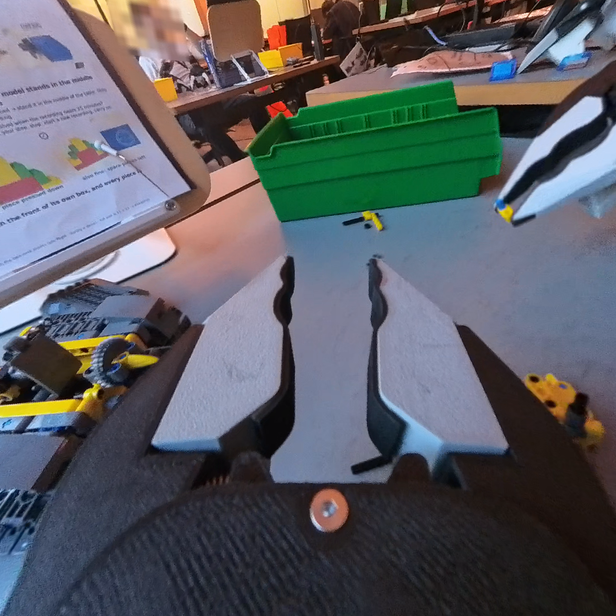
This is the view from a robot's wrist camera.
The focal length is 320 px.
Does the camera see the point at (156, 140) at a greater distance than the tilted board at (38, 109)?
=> Yes
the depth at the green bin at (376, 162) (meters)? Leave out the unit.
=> 0.357
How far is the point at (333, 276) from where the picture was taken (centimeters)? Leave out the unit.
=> 32.3
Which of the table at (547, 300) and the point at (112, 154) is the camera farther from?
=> point at (112, 154)
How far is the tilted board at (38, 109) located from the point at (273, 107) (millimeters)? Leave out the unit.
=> 2977
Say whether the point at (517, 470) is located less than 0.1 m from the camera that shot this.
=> Yes
